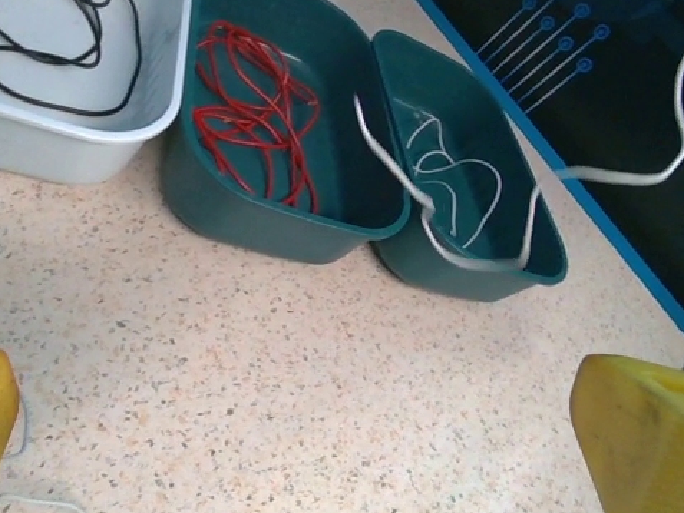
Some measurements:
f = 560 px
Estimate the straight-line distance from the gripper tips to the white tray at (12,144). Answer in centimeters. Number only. 23.8
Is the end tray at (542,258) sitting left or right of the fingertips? right
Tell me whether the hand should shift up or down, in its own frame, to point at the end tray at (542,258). down
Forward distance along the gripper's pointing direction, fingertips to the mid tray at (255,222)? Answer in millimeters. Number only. 207
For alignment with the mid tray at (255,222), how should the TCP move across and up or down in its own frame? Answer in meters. left 0.021, down 0.096
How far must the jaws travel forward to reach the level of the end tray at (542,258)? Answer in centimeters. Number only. 30.9
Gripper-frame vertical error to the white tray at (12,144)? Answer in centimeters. down 3.9
